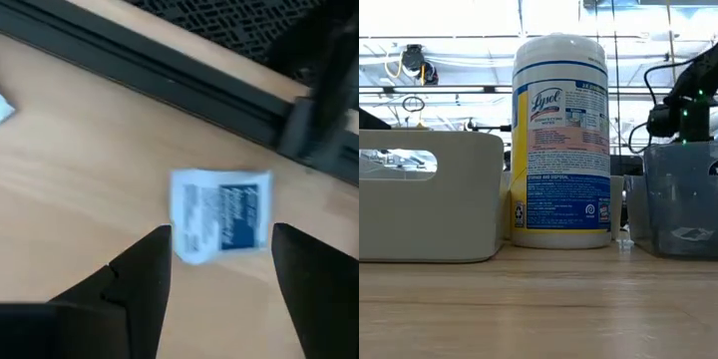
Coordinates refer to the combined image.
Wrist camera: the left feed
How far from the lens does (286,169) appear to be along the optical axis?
0.157m

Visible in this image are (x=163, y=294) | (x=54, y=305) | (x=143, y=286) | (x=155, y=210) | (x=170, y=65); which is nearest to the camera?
(x=54, y=305)

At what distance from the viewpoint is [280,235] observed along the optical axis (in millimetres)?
96

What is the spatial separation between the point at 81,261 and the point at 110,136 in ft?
0.205

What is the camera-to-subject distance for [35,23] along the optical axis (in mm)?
135

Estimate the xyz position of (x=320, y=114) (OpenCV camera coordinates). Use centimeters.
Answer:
(5.8, -2.7, 13.0)

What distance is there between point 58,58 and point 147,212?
81mm

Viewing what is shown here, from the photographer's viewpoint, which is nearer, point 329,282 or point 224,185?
point 329,282

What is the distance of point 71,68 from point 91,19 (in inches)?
0.93

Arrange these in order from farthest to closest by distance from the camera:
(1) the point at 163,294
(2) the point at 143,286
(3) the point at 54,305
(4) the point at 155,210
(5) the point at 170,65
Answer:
(4) the point at 155,210 > (5) the point at 170,65 > (1) the point at 163,294 > (2) the point at 143,286 > (3) the point at 54,305

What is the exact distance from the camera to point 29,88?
14.6 cm

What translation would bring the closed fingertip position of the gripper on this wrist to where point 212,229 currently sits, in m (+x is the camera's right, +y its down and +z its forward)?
(0.002, 0.005, 0.047)

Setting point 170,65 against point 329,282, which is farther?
point 170,65

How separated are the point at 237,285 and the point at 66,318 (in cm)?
14.6

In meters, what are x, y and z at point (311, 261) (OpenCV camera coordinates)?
(0.032, 0.020, 0.077)

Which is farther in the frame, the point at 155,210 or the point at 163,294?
the point at 155,210

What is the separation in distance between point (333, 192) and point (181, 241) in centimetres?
8.1

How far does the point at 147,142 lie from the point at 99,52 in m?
0.044

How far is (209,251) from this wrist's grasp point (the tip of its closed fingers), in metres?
0.051

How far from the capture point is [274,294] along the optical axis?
0.554 feet

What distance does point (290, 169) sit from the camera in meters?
0.157

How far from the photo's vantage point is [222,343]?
0.175m

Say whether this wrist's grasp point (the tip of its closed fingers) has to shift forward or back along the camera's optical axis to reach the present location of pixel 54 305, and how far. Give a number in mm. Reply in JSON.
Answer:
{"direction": "back", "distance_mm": 74}

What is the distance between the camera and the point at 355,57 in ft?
0.395

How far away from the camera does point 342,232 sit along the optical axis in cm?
16.5

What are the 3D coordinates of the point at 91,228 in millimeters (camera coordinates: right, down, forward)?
(-42, 23, 157)

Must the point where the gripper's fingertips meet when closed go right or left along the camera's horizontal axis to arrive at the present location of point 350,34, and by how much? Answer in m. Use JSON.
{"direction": "right", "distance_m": 0.053}
